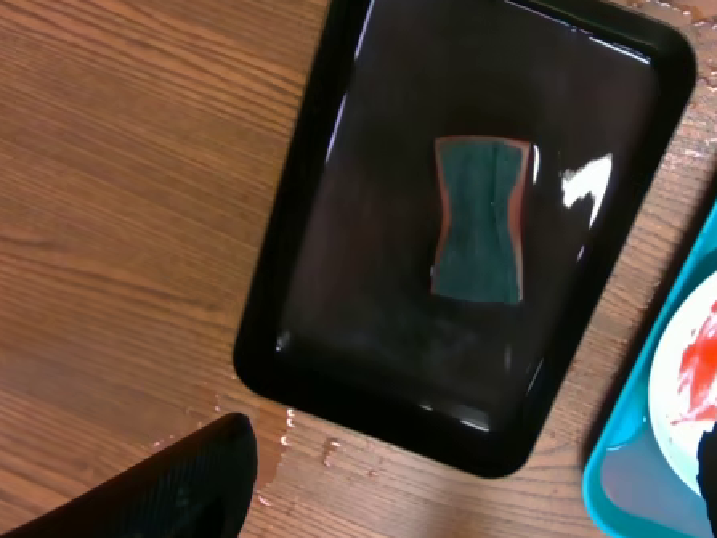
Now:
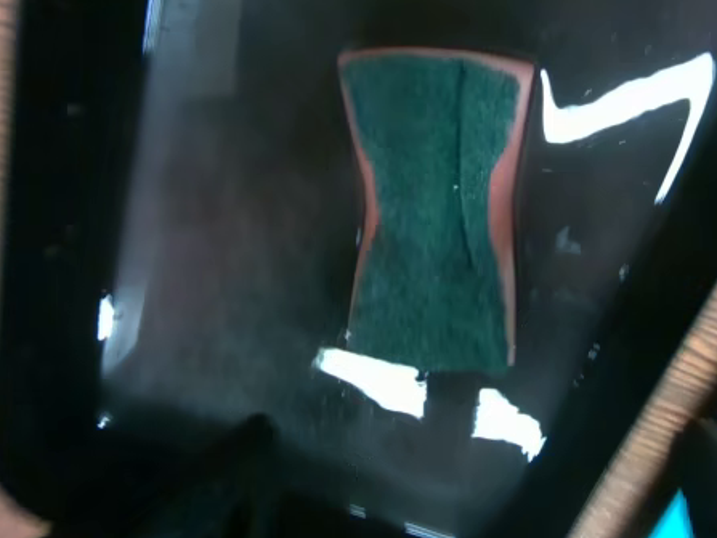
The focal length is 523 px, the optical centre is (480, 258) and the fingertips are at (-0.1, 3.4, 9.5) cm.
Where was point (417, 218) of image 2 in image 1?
[471, 219]
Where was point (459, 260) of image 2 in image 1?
[492, 241]
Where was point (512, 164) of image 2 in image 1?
[520, 191]
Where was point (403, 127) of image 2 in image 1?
[466, 174]
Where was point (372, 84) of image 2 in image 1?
[451, 153]
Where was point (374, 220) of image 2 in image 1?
[448, 221]
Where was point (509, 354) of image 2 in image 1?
[519, 293]
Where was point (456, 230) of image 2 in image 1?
[491, 225]
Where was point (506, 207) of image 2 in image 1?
[516, 215]
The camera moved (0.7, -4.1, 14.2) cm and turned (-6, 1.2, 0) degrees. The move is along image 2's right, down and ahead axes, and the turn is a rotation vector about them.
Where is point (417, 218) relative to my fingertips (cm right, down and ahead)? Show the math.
Match in image 1: (471, 219)
Lens distortion: small
With the camera's turn undone = (471, 219) rotated by (6, -1.2, 0) degrees = (460, 163)
Parallax in y = 163 − 218 = -55 px
Pixels from centre = 163 − 258 = -95 px
Depth = (focal length × move down − pixels from centre × move ahead) / parallax = (523 × (-4.1) − (-95) × 14.2) / (-55) = (-2144.3 − (-1349)) / (-55) = -795.3 / (-55) = 14.5 cm
Right of the camera = (x − centre x) × depth / focal length = (417 − 480) × 14.5 / 523 = -1.7 cm
Down from the camera = (y − centre y) × depth / focal length = (218 − 258) × 14.5 / 523 = -1.1 cm
From the fingertips = (right, down, depth) − fingertips = (-1.7, -1.1, 14.5) − (-0.1, 3.4, 9.5) = (-1.6, -4.5, 5.0) cm
Between the fingers? no
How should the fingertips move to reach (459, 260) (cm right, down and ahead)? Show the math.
Match in image 1: (492, 241)
Lens distortion: small
With the camera's turn undone = (492, 241) rotated by (6, -1.2, 0) degrees = (481, 186)
Parallax in y = 186 − 260 = -74 px
Pixels from centre = 186 − 258 = -72 px
Depth = (focal length × move down − pixels from centre × move ahead) / parallax = (523 × (-4.1) − (-72) × 14.2) / (-74) = (-2144.3 − (-1022.4)) / (-74) = -1121.9 / (-74) = 15.2 cm
Right of the camera = (x − centre x) × depth / focal length = (459 − 480) × 15.2 / 523 = -0.6 cm
Down from the camera = (y − centre y) × depth / focal length = (260 − 258) × 15.2 / 523 = 0.1 cm
From the fingertips = (right, down, depth) − fingertips = (-0.6, 0.1, 15.2) − (-0.1, 3.4, 9.5) = (-0.5, -3.3, 5.7) cm
Between the fingers? no
